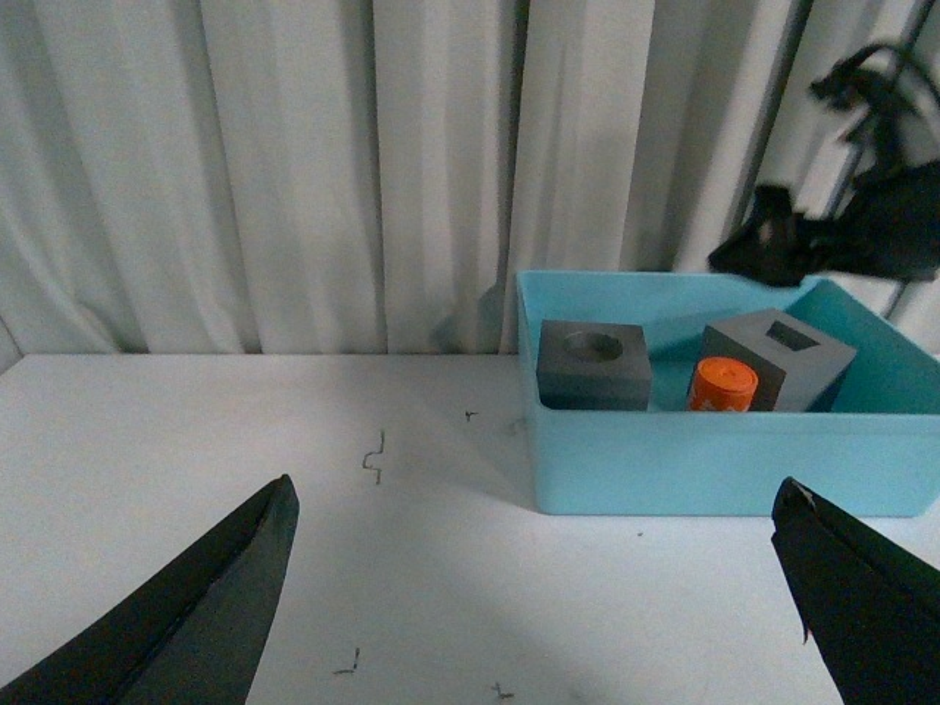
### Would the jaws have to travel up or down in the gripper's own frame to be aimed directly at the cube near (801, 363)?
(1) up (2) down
2

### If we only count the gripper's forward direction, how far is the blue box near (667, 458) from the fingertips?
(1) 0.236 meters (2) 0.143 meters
1

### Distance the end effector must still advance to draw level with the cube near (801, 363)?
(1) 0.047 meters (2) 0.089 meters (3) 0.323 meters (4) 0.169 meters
3

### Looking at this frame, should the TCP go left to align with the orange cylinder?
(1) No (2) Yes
1

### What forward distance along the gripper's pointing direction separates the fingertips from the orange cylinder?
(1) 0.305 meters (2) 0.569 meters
1

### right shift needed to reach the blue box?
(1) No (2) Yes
2

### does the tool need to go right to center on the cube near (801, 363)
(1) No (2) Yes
2

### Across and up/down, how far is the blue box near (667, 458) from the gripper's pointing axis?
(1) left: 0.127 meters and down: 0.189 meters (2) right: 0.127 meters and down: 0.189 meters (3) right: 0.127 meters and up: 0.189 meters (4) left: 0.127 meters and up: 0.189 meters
2

